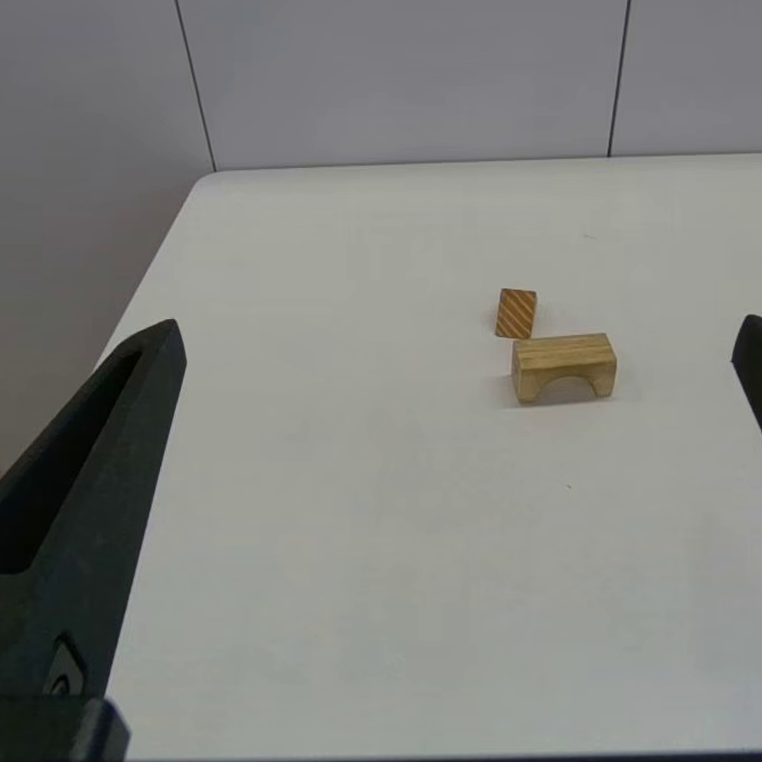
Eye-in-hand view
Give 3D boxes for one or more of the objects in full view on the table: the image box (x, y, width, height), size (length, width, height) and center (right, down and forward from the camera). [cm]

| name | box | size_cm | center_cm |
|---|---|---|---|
| small brown wooden block | [512, 333, 105, 71] | [6.1, 2.6, 3.3] | [11.3, -0.5, 45.8] |

